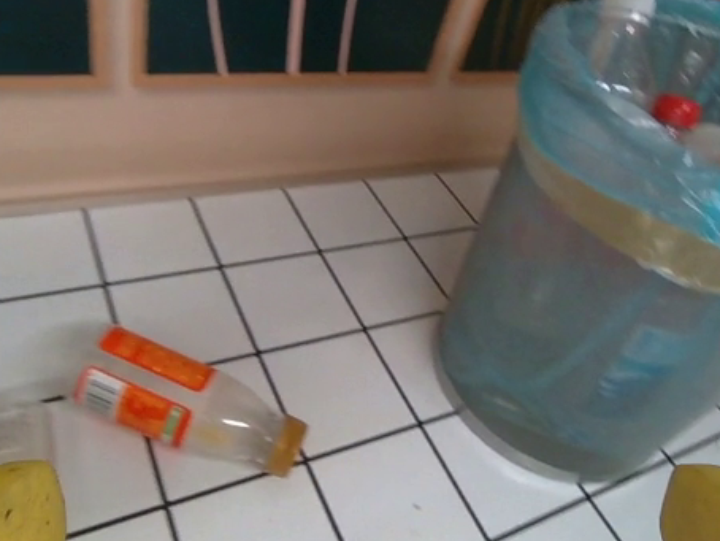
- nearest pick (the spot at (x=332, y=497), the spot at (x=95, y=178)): The spot at (x=332, y=497)
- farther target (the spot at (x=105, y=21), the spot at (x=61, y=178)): The spot at (x=61, y=178)
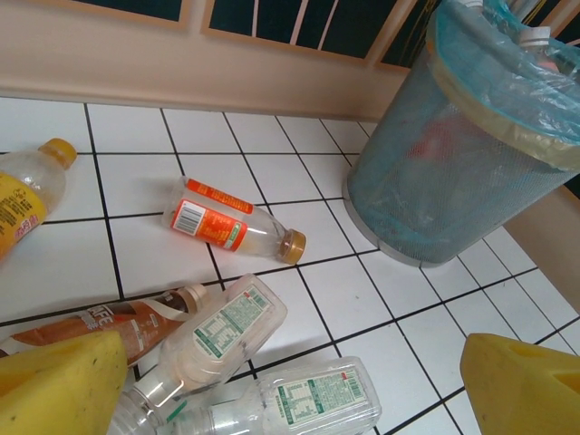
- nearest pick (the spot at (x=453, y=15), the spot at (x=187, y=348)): The spot at (x=187, y=348)
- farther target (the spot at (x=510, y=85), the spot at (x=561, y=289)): The spot at (x=561, y=289)
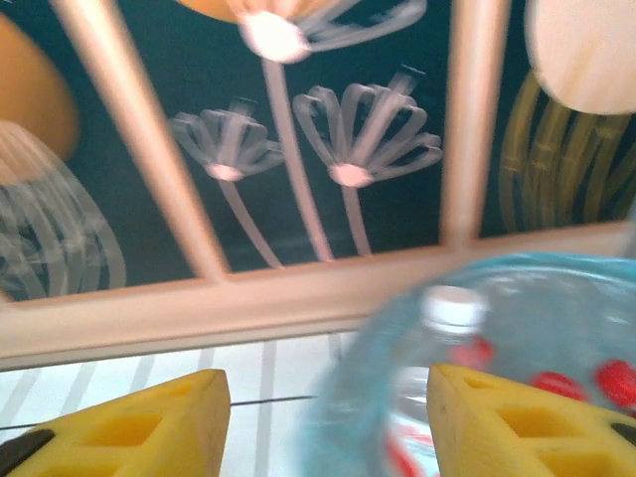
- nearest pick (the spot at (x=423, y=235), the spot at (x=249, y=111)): The spot at (x=249, y=111)
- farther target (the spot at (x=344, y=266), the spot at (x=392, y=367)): The spot at (x=344, y=266)
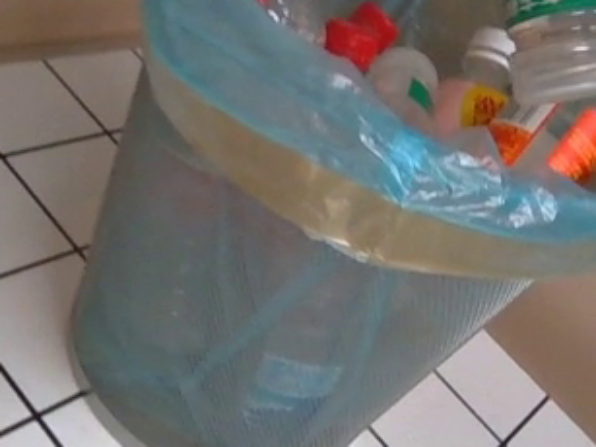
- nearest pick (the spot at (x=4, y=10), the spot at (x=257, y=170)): The spot at (x=257, y=170)
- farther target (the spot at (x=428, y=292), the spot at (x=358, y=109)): The spot at (x=428, y=292)
